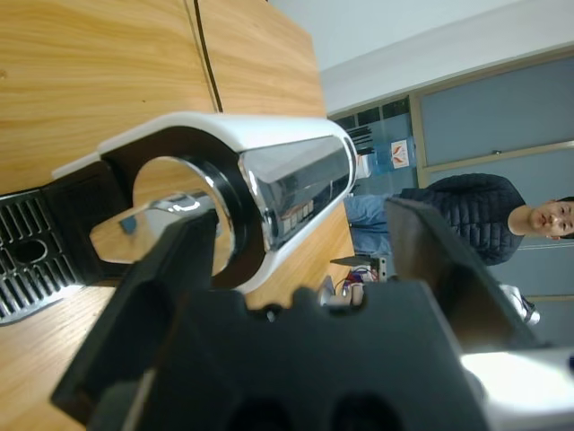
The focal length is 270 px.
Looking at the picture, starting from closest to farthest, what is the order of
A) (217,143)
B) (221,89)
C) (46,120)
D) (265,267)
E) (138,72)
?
(217,143) < (265,267) < (46,120) < (138,72) < (221,89)

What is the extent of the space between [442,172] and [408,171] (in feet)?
0.81

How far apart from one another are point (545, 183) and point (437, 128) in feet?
2.71

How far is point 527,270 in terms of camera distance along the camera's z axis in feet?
6.82

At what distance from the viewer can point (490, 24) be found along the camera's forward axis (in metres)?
1.55

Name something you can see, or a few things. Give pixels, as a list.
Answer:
- person [528,225]

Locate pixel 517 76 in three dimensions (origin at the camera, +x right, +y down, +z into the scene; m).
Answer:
(1.488, -1.033, 1.721)

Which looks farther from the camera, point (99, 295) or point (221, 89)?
point (221, 89)

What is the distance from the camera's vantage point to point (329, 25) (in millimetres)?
1914

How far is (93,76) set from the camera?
25.5 centimetres

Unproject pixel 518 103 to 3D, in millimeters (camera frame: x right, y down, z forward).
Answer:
(1520, -869, 1762)

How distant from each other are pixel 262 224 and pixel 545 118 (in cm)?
245.1

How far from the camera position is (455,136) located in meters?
1.97

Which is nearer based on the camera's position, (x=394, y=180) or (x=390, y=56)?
(x=390, y=56)

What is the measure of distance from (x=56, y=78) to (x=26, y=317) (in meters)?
0.20

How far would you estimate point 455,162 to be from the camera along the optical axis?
201.4cm

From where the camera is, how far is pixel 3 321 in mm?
169

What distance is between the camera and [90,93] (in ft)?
0.83
